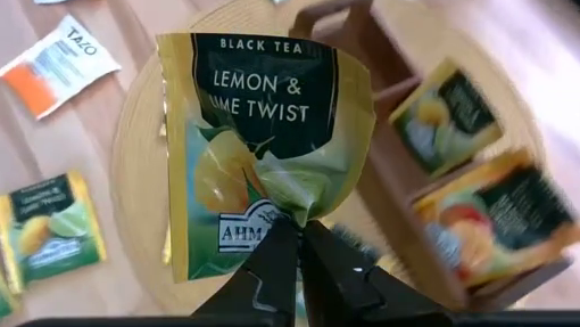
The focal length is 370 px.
If I exchange the positions of the white-and-orange sachet at pixel (57, 65) and the green-and-yellow sachet at pixel (261, 145), which way does the green-and-yellow sachet at pixel (261, 145) travel in this photo, left or right?
left
From the viewpoint of someone facing the lens, which side is the green-and-yellow sachet at pixel (261, 145) on when compared to the white-and-orange sachet at pixel (57, 65), left or right?
left
Which of the white-and-orange sachet at pixel (57, 65) or the green-and-yellow sachet at pixel (261, 145) could a straight wire from the camera reach only using the longer length?
the white-and-orange sachet
Would panning the wrist camera slightly right bring the tray at pixel (398, 211) nearer the image centre?
yes
If the camera may only move in a straight line, which of the green-and-yellow sachet at pixel (261, 145) or the white-and-orange sachet at pixel (57, 65) is the longer trip to bump?
the white-and-orange sachet
